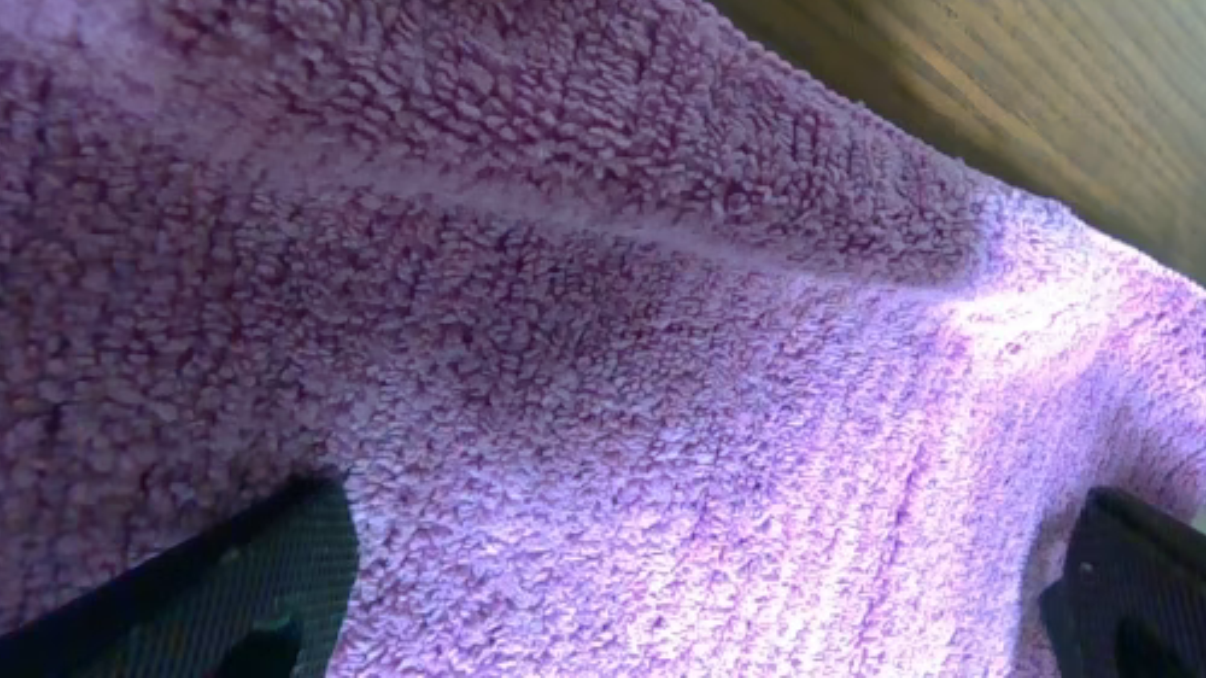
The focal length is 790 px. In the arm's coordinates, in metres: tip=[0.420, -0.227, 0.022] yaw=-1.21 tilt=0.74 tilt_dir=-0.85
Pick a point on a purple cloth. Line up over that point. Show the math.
Purple cloth: pixel (401, 218)
Where the gripper would land: (573, 443)
Gap right in the picture: about -0.023 m
Gap up in the picture: about 0.036 m
Picture right, in the arm's axes = (cos(yaw), sin(yaw)) = (cos(-1.21), sin(-1.21)) = (0.353, -0.936)
Picture up, in the arm's axes = (-sin(yaw), cos(yaw)) = (0.936, 0.353)
Move = gap right * picture right + gap up * picture up = -0.023 * (0.353, -0.936) + 0.036 * (0.936, 0.353) = (0.026, 0.034) m
Goal = tip + move = (0.420, -0.227) + (0.026, 0.034) = (0.446, -0.193) m
Distance to move = sqrt(0.026^2 + 0.034^2) = 0.043 m
Already lined up (within 0.02 m)? 0.043 >= 0.02, so no
